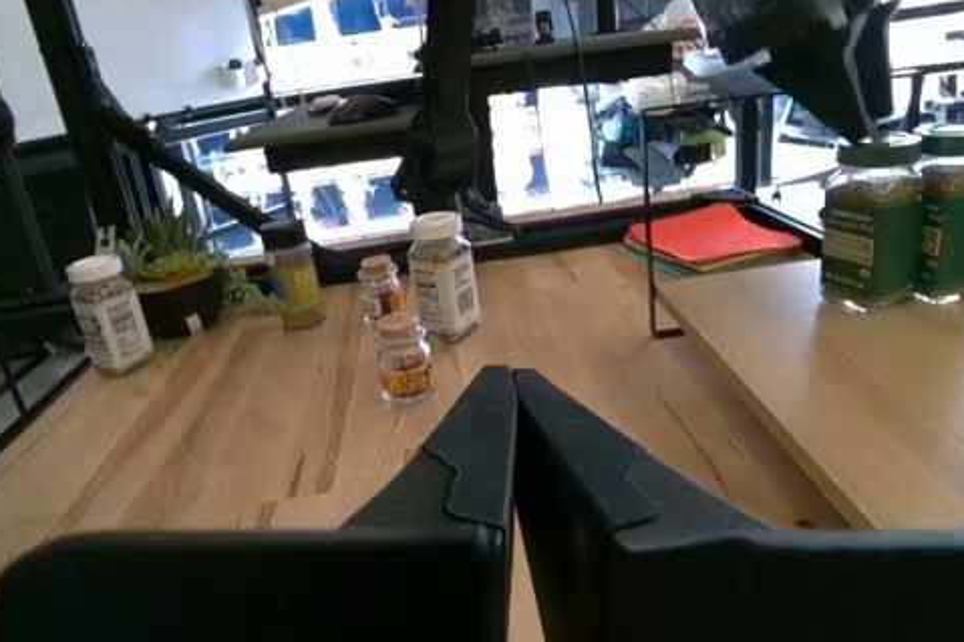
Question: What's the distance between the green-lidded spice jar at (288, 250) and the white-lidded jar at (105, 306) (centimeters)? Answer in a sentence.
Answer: The Euclidean distance from the green-lidded spice jar at (288, 250) to the white-lidded jar at (105, 306) measures 17.1 centimeters.

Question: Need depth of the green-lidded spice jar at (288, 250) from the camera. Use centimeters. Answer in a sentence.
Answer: The green-lidded spice jar at (288, 250) is at a depth of 64.3 centimeters.

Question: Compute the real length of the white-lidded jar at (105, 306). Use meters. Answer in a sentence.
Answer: Physically, the white-lidded jar at (105, 306) is about 0.111 meters in length.

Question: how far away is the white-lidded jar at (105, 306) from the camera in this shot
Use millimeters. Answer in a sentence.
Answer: The camera sees the white-lidded jar at (105, 306) at a depth of 584 millimeters.

